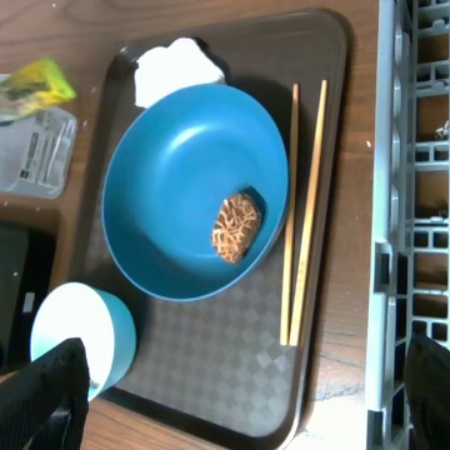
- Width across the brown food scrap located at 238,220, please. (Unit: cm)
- 4.0 cm
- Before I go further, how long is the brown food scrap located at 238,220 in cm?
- 6.1 cm
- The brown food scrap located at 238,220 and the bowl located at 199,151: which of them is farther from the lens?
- the bowl
